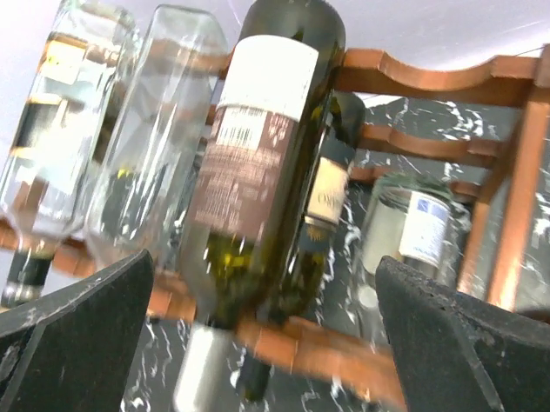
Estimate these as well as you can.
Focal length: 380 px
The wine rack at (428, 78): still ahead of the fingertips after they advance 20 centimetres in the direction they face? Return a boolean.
false
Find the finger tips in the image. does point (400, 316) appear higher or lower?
lower
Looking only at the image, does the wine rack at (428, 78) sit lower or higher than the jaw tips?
higher
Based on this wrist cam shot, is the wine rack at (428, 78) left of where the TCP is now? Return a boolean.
false
